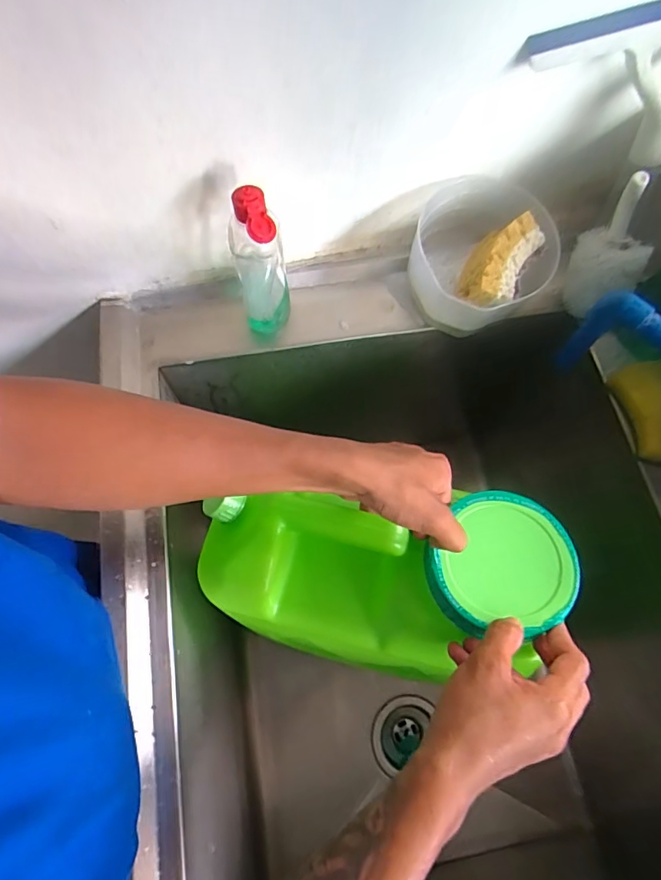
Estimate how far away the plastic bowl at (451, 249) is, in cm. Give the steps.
Edge pixels: (467, 176), (467, 334)
Real size parallel to the image plane ≈ 16.8 cm
Size in pixels = 334 − 176 = 158 px
Focal length ≈ 490 px
Distance from the camera = focal length × real size ÷ size in pixels = 490 × 16.8 ÷ 158 = 52.1 cm
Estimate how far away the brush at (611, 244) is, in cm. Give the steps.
Edge pixels: (645, 171), (578, 318)
Real size parallel to the image plane ≈ 16.1 cm
Size in pixels = √((645 − 578)² + (318 − 171)²) = 162 px
Distance from the camera = focal length × real size ÷ size in pixels = 490 × 16.1 ÷ 162 = 48.7 cm
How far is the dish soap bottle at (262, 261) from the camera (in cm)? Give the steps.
Edge pixels: (241, 186), (274, 335)
Real size parallel to the image plane ≈ 14.5 cm
Size in pixels = √((274 − 241)² + (335 − 186)²) = 153 px
Distance from the camera = focal length × real size ÷ size in pixels = 490 × 14.5 ÷ 153 = 46.4 cm
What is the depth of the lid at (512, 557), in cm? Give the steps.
Edge pixels: (424, 566), (580, 566)
Real size parallel to the image plane ≈ 12.7 cm
Size in pixels = 580 − 424 = 156 px
Distance from the camera = focal length × real size ÷ size in pixels = 490 × 12.7 ÷ 156 = 39.9 cm
